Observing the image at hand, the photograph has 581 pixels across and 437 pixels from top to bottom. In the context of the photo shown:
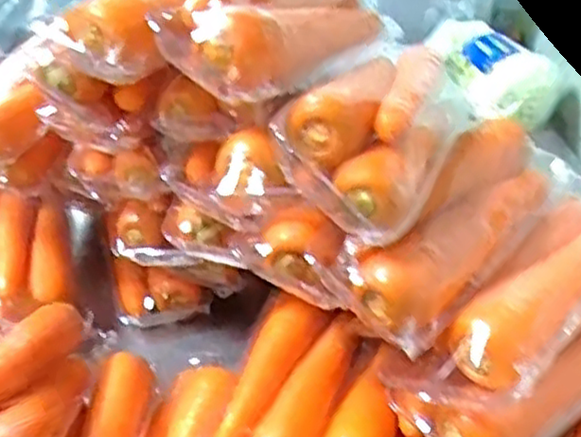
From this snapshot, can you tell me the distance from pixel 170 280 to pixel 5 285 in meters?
0.147

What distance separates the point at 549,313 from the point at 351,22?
26.9cm

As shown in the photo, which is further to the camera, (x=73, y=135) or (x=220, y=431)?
(x=73, y=135)

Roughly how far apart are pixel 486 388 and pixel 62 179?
1.477ft

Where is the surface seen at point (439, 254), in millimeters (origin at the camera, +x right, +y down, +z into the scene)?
(89, 21, 432)

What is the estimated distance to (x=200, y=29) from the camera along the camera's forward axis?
0.453 m

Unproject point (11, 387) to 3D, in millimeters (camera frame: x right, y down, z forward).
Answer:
(-188, 113, 483)

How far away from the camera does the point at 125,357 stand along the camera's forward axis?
59.8cm

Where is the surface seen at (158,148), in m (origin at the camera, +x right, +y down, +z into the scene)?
(-0.109, -0.058, 0.598)

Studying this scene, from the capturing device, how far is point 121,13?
0.481m

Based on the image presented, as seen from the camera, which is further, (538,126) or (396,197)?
(538,126)

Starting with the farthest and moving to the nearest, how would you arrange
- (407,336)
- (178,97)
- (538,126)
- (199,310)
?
1. (538,126)
2. (199,310)
3. (178,97)
4. (407,336)

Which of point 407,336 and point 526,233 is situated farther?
point 526,233

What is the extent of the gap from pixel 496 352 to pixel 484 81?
2.033 ft

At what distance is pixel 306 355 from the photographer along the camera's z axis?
56.2 centimetres

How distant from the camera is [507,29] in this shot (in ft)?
3.872

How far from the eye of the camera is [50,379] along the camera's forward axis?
20.14 inches

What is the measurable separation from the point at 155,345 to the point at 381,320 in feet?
1.067

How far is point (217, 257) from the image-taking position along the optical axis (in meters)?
0.560

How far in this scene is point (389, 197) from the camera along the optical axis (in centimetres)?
41.3

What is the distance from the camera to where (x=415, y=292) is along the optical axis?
0.423m

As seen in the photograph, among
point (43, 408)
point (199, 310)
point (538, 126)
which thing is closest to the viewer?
point (43, 408)

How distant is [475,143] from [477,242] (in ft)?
0.329
